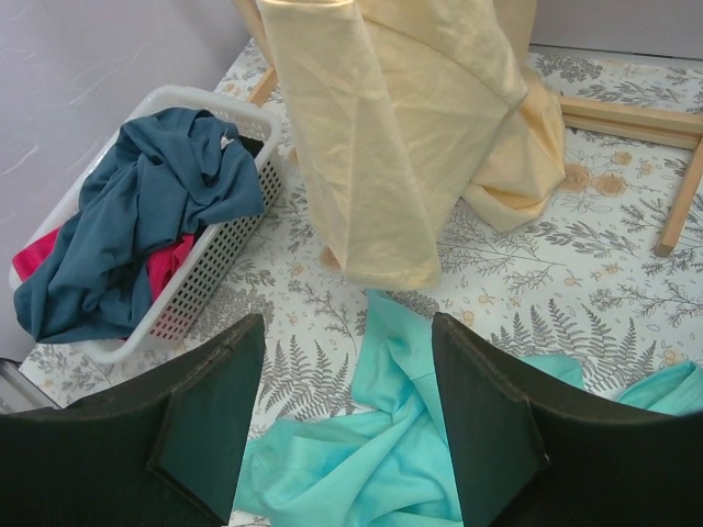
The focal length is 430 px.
Quick one: depth of point (294, 503)? Reply in plain English.
The distance between the lens and point (294, 503) is 35.4 cm.

Please give distance of point (20, 246) from point (294, 503). Reply in plain English.
The segment joining point (20, 246) and point (294, 503) has a length of 55.4 cm.

How far off is point (483, 457) from whoever took this picture? Reply in plain English.
Point (483, 457) lies at roughly 9.2 cm from the camera.

